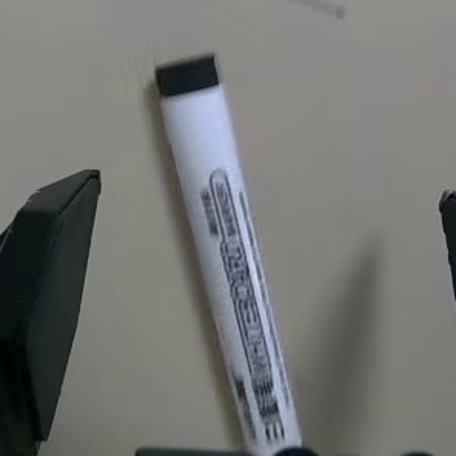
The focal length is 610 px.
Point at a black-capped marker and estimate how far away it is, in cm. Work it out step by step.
Location: (233, 262)
Endpoints: (199, 264), (259, 251)
Size in the image = √((259 − 199)² + (264 − 251)²) = 61 px
Physical size ≈ 1.5 cm
Distance from the camera = focal length × physical size ÷ size in the image = 610 × 1.5 ÷ 61 = 15.0 cm
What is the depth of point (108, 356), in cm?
16.2
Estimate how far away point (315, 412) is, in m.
0.171
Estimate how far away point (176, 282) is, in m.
0.161
